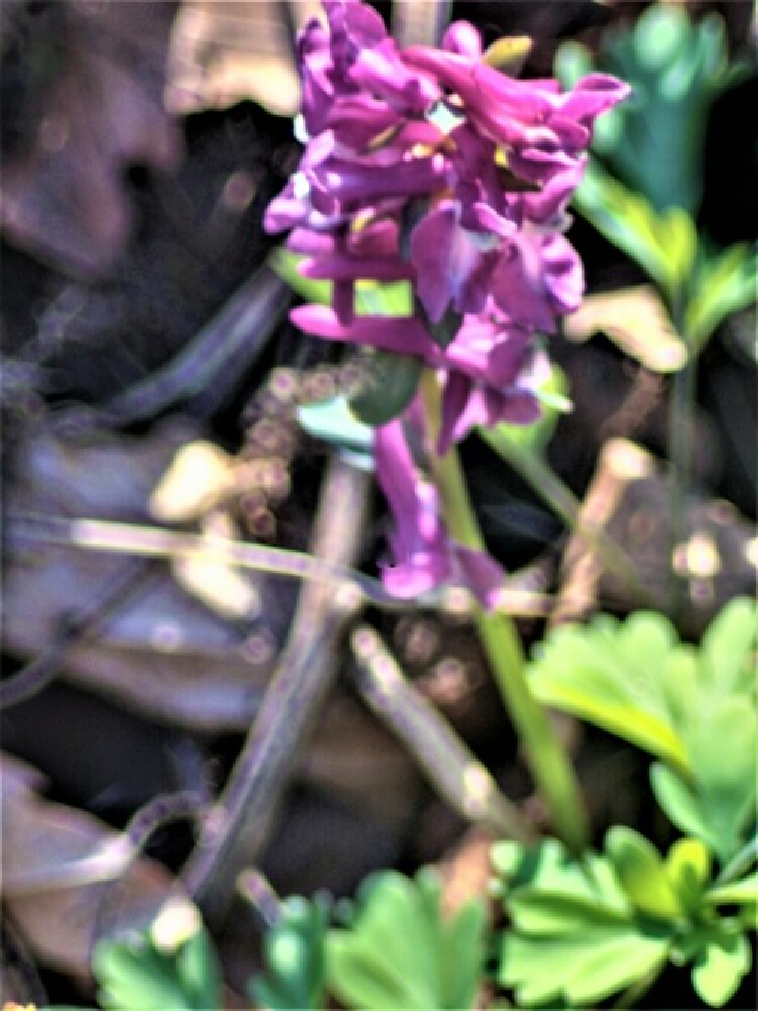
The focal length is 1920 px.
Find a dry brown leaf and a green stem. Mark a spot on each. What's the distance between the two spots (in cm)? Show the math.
Dry brown leaf: at (631, 326), depth: about 23.7 cm
Green stem: at (508, 647), depth: about 20.5 cm
Offset across the image: about 4.1 cm
Depth offset = 23.7 - 20.5 = 3.2 cm
Straight-line distance = sqrt(offset across the image^2 + depth offset^2) = sqrt(4.1^2 + 3.2^2) = 5.2 cm
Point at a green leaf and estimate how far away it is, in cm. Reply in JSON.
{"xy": [613, 678], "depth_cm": 19.8}
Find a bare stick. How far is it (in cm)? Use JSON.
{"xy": [287, 704], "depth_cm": 22.5}
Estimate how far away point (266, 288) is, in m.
0.23
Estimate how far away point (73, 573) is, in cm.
23.3
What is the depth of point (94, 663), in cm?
23.2
